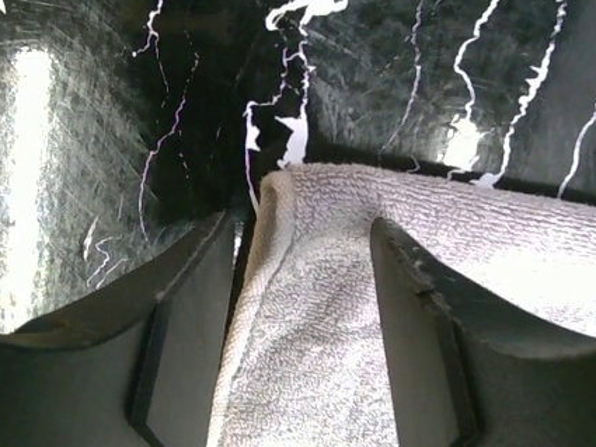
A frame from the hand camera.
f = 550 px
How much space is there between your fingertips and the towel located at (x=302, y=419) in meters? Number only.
0.069
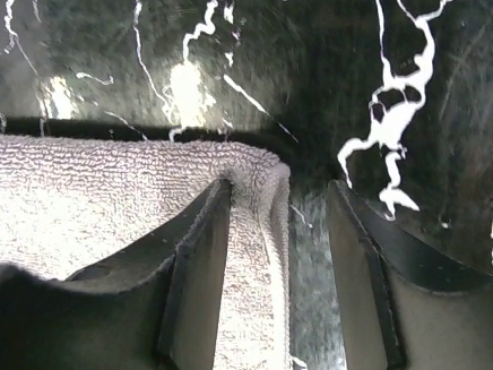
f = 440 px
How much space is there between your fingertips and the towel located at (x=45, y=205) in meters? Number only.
0.087
